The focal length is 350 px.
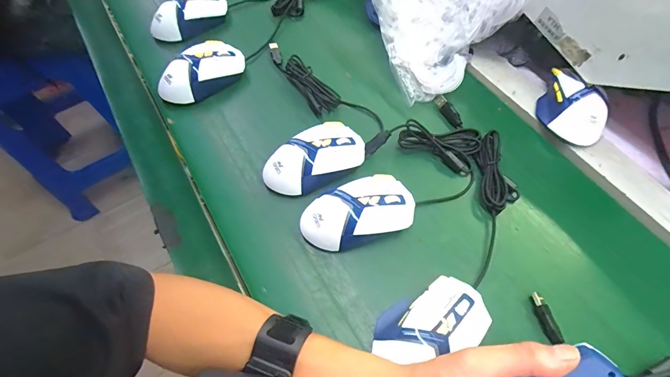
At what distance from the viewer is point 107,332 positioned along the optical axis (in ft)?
0.830

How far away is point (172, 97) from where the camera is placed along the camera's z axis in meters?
0.498

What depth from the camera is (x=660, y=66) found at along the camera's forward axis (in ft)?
1.181

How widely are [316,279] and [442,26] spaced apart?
0.396 m

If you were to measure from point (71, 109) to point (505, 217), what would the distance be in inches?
73.34

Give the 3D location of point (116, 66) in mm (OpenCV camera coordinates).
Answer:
(-348, -195, 558)

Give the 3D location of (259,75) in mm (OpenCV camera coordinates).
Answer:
(-113, -168, 521)

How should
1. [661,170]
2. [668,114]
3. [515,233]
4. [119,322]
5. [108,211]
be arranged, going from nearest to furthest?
[119,322] < [515,233] < [661,170] < [668,114] < [108,211]

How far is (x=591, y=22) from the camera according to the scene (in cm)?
40.6

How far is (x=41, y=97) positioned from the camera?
145.5 centimetres

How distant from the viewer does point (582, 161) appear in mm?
429

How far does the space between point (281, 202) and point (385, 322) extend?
175mm

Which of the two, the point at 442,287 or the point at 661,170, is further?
the point at 661,170

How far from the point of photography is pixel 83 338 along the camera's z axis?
242mm

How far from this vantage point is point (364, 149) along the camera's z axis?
0.430 metres

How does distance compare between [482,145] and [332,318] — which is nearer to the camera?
[332,318]

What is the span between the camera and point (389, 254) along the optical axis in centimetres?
37.1

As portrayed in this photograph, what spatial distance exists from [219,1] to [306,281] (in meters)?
0.523

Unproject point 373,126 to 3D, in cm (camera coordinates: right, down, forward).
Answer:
(5.1, -8.3, 46.7)

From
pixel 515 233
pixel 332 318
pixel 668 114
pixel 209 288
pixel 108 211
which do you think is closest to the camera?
pixel 209 288

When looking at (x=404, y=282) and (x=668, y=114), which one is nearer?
(x=404, y=282)

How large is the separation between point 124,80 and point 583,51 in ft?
2.106

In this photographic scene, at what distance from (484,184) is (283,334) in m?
0.280
